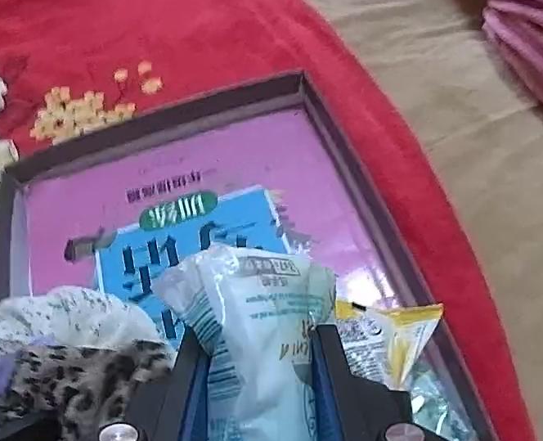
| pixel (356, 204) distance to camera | 11.9 inches |
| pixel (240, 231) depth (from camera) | 11.8 inches |
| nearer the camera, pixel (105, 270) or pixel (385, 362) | Pixel (385, 362) |
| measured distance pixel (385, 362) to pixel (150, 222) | 7.0 inches |
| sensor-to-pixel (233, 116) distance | 13.6 inches |
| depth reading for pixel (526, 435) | 8.4 inches |
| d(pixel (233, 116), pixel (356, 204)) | 4.3 inches |
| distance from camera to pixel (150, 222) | 12.3 inches |
